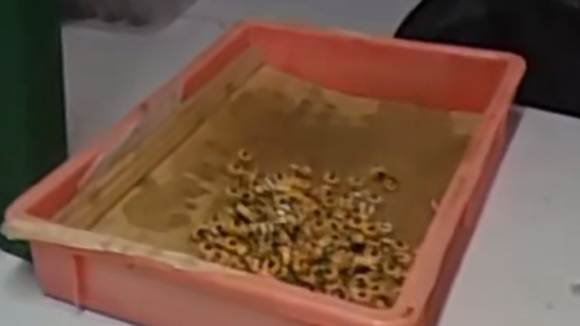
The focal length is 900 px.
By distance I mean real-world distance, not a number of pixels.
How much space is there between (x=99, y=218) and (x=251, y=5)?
0.58m

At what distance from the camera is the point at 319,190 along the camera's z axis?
648 millimetres

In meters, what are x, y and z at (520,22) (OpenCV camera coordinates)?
(0.190, -0.117, 0.780)

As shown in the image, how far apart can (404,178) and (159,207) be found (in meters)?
0.19

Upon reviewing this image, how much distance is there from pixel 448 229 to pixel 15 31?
0.29m

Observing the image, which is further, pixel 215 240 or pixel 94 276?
pixel 215 240

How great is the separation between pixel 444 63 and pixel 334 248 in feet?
0.84

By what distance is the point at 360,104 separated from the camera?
2.587 ft

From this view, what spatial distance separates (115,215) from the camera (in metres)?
0.61

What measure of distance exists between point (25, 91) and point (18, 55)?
1.00 inches

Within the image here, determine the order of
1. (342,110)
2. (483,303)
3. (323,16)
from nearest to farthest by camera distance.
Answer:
(483,303), (342,110), (323,16)

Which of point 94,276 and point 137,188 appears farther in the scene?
point 137,188

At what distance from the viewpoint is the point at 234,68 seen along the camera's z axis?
2.537ft

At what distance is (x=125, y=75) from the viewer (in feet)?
3.25

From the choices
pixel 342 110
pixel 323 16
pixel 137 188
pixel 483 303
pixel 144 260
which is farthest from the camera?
pixel 323 16

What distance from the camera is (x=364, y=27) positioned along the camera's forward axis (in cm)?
118.3

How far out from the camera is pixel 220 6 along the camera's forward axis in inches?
41.30

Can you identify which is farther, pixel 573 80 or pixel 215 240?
pixel 573 80

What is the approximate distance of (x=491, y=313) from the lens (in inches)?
22.27

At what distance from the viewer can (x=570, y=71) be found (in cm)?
78.6

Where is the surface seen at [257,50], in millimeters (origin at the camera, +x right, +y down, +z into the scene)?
(-29, -100, 805)

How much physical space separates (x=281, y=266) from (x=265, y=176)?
11.0cm

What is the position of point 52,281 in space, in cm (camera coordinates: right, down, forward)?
(-15.2, 7.6, 56.6)
